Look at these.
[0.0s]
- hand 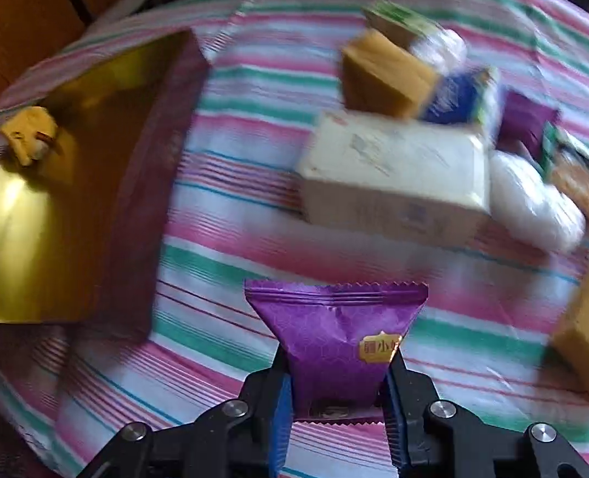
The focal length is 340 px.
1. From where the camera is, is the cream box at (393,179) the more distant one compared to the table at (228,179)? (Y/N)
N
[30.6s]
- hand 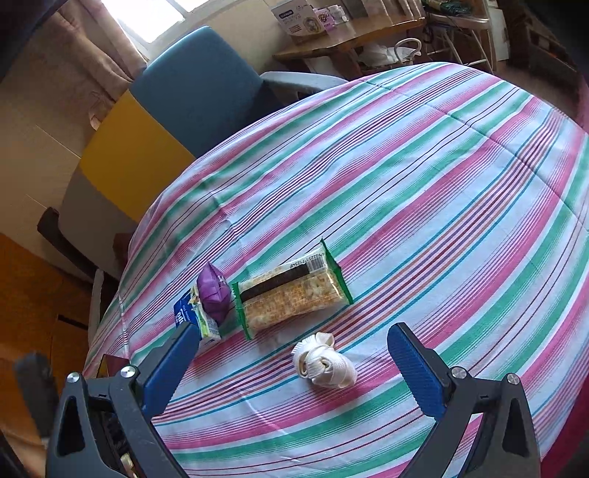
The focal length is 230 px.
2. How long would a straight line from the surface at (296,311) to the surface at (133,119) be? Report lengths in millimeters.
877 millimetres
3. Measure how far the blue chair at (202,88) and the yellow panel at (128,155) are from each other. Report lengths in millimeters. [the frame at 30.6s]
I'd say 369 millimetres.
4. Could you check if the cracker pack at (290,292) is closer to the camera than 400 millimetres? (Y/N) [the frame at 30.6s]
Y
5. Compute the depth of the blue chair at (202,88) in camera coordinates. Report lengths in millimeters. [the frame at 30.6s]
The blue chair at (202,88) sits about 588 millimetres away.
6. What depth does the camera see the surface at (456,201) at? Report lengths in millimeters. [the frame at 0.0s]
The depth is 172 millimetres.
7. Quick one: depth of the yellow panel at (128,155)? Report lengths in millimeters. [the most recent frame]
Around 628 millimetres.
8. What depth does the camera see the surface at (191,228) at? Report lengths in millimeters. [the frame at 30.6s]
Looks like 334 millimetres.
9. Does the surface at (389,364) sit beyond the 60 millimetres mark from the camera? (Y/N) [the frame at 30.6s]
Y
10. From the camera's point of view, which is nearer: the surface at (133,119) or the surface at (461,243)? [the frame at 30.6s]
It looks like the surface at (461,243) is nearer.
